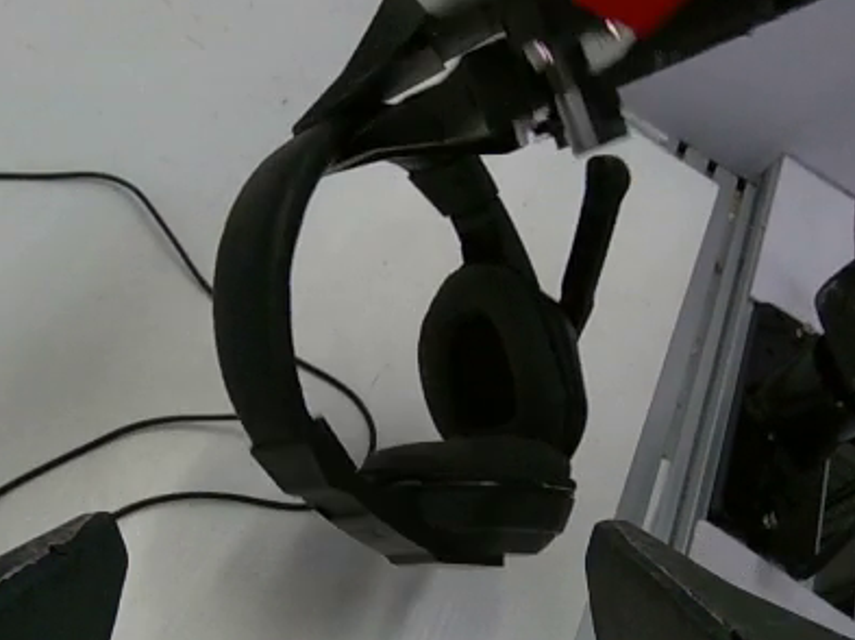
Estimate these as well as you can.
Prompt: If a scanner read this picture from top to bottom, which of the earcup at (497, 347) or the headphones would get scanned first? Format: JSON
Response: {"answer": "the earcup"}

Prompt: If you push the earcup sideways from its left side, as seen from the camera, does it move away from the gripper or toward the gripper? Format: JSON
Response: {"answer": "away from the gripper"}

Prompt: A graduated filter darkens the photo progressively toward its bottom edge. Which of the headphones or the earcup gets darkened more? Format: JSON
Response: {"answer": "the headphones"}

